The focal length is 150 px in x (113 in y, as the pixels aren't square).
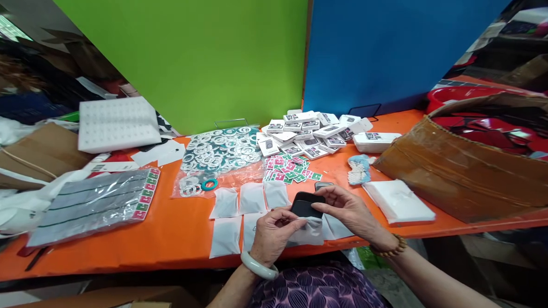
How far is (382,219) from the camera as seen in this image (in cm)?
36.8

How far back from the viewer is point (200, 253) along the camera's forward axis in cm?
32.9

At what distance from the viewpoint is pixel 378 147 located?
52.0cm

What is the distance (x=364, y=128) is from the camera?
0.565 metres

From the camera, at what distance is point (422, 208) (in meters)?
0.351

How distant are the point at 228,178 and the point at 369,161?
0.494m

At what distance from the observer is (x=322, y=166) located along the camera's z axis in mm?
517

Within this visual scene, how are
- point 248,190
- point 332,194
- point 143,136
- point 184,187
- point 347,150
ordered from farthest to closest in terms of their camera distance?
point 143,136, point 347,150, point 184,187, point 248,190, point 332,194

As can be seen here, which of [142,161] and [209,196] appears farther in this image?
[142,161]

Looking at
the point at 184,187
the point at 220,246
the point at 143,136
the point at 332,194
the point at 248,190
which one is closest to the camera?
the point at 332,194

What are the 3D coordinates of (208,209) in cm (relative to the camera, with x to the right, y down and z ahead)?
(-19.7, 22.1, 42.2)

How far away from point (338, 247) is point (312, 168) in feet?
0.949

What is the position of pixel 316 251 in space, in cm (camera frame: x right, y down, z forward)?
(10.3, 31.2, 34.0)

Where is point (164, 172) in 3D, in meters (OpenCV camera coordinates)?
(-0.434, 0.099, 0.565)

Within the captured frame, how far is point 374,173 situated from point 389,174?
0.123ft

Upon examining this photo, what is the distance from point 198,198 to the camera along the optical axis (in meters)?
0.456

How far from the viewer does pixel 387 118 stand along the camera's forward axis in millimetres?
774

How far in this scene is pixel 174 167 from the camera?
0.580m

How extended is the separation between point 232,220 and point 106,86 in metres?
2.457

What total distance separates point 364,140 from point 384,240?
1.380ft

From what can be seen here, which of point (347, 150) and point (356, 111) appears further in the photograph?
point (356, 111)

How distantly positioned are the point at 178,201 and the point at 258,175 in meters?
0.277
